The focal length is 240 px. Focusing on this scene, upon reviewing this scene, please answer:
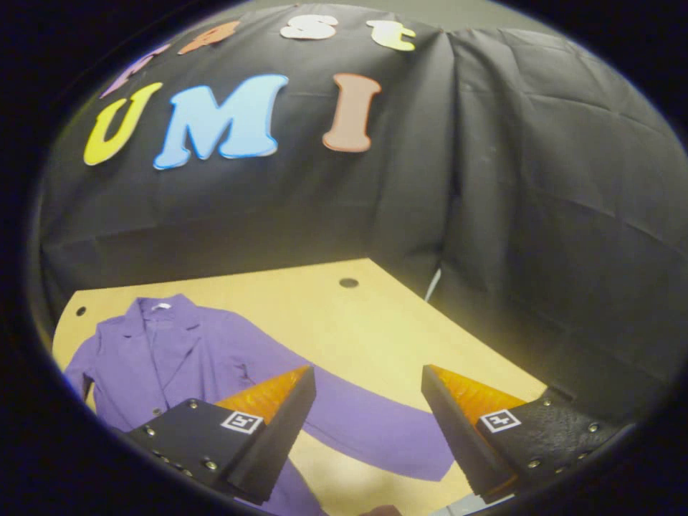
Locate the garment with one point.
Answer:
(163, 357)

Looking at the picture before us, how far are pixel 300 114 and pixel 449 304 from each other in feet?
2.701

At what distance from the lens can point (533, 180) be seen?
429mm

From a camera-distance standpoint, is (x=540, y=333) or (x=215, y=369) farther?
(x=540, y=333)

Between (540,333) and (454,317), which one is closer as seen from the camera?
(540,333)

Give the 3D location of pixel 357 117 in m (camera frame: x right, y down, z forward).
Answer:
(0.026, -0.464, 0.552)

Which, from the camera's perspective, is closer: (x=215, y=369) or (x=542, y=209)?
(x=215, y=369)

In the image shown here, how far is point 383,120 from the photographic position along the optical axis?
0.586m

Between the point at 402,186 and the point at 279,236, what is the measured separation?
41.0 centimetres

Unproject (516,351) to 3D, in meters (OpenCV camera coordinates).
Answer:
(0.510, 0.322, 0.493)

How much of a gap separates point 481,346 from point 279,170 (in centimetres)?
66.7

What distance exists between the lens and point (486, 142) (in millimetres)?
527

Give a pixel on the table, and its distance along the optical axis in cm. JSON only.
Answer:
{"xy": [356, 330], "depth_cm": 42.6}

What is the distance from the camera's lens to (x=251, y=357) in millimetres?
313

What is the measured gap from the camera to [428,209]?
0.701 m

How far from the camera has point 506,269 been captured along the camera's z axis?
538 millimetres

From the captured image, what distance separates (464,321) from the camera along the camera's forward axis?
0.672 m

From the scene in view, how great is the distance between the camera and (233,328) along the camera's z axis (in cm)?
36.9

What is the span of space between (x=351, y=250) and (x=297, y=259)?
0.176m

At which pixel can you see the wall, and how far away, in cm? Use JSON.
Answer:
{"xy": [557, 251], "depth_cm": 39.7}
